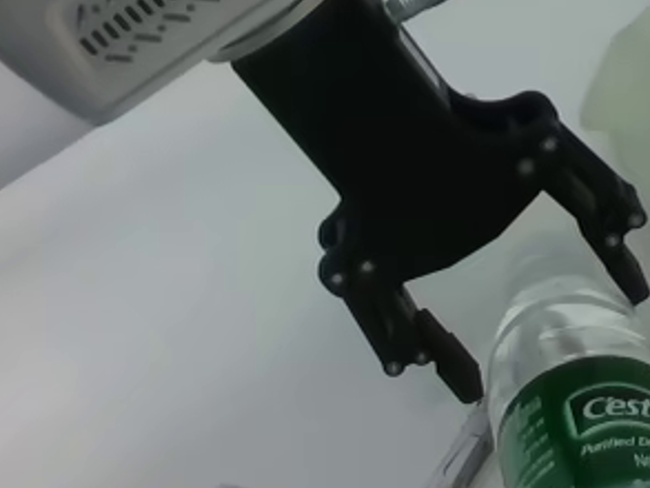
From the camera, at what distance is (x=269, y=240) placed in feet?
2.17

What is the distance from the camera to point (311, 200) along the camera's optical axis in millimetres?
670

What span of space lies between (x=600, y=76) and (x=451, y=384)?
0.14 meters

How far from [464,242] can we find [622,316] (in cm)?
5.4

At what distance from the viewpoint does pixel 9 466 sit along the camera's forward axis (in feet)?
2.02

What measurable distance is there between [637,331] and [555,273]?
12.5 cm

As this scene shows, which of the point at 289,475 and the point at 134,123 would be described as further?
the point at 134,123

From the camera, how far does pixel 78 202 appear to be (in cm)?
80.0

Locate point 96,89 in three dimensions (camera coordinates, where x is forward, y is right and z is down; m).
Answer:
(0.320, -0.053, -0.036)

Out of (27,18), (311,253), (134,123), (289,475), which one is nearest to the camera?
(27,18)

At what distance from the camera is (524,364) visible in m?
0.39

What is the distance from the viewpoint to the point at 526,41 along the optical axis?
0.69 metres

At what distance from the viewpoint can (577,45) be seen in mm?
664

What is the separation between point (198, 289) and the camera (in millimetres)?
656

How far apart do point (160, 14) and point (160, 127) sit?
0.53 m

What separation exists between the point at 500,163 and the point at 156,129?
471 millimetres

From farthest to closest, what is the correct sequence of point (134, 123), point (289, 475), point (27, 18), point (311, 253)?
point (134, 123), point (311, 253), point (289, 475), point (27, 18)

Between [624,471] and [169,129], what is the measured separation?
52.4cm

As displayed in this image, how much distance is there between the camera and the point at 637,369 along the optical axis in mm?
374

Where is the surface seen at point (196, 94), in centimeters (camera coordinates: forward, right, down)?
(84.6, -7.9, -9.3)

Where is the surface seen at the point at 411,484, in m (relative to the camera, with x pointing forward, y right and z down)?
(0.475, 0.030, 0.084)

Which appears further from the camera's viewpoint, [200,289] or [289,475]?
[200,289]
